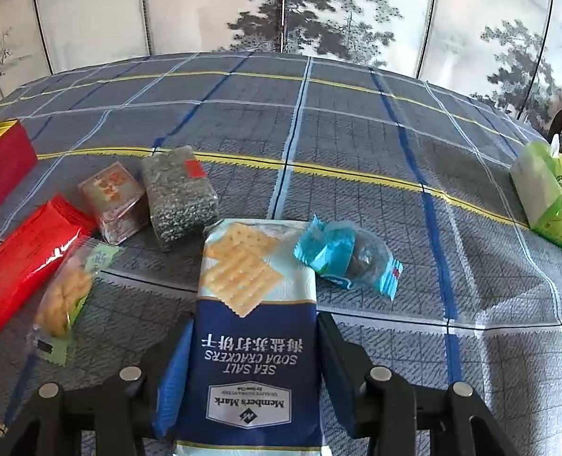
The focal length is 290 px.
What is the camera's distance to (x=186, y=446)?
7.2 centimetres

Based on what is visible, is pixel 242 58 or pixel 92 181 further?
pixel 242 58

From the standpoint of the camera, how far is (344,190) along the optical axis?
193mm

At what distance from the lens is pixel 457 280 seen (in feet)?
0.485

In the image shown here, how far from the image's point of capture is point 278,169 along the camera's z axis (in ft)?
0.667

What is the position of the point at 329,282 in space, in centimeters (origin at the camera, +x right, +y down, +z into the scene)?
(2.4, 2.7, 14.2)

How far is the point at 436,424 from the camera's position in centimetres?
6.1

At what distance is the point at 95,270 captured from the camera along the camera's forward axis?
0.129 metres

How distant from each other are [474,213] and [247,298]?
7.50 inches

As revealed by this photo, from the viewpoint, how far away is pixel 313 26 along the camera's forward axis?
0.753m

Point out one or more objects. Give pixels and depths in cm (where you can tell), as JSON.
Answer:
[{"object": "light blue wrapped sweet", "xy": [347, 260], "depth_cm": 12.7}, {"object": "small clear cracker packet", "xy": [68, 293]}, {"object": "grey-green packet", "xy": [178, 199], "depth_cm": 13.9}, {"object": "pink packet", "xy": [115, 199], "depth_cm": 14.2}]

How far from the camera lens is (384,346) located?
0.120 meters

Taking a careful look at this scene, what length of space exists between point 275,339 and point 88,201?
5.25 inches

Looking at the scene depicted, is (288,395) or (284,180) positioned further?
(284,180)

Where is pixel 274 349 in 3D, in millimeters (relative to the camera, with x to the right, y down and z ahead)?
(-2, 45, 101)

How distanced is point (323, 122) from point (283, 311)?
20.4cm

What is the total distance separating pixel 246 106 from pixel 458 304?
25.7 centimetres

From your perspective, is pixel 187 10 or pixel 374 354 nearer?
pixel 374 354
